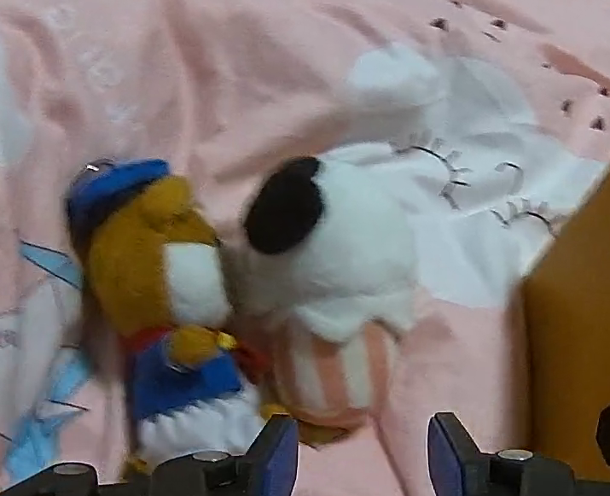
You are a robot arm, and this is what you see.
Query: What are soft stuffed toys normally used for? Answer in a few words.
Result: Playing and cuddling
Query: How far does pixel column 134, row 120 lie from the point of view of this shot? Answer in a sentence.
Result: In camera coordinates, pixel column 134, row 120 has a depth of 28.8 cm.
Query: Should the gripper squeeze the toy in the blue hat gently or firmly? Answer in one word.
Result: Gently
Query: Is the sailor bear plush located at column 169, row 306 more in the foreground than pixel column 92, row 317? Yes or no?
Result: Yes.
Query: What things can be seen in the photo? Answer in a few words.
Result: Two plush toys, printed pink fabric, a brown object and gripper parts
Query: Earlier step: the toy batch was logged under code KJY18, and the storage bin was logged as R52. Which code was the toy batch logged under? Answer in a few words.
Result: Code KJY18
